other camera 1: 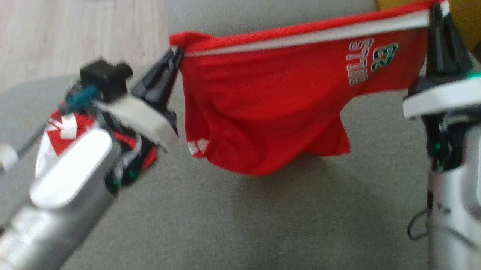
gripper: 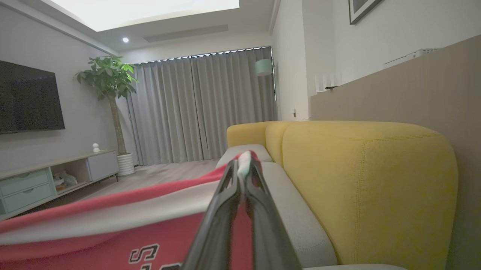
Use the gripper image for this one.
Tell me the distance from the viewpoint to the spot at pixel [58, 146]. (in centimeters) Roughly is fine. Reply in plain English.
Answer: Maybe 224 centimeters.
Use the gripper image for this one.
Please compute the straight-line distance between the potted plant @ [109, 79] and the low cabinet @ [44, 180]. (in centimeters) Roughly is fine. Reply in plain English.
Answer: Around 176 centimeters.
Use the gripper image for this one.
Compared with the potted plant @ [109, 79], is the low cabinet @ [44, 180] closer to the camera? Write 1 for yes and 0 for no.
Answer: 1
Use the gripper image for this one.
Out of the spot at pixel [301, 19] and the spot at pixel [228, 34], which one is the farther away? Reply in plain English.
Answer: It would be the spot at pixel [228, 34].
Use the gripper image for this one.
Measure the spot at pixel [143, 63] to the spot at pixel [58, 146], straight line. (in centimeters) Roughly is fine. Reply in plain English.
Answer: roughly 216 centimeters
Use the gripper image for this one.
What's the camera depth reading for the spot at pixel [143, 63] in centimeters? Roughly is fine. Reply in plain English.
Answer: 358 centimeters, roughly.
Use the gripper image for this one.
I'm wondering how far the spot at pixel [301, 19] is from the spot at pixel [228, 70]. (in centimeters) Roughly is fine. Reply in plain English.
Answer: I get 207 centimeters.
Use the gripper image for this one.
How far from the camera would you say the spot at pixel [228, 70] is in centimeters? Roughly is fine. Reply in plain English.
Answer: It's about 356 centimeters away.
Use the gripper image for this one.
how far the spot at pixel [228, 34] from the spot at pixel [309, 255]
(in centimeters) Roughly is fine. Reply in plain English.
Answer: Around 380 centimeters.
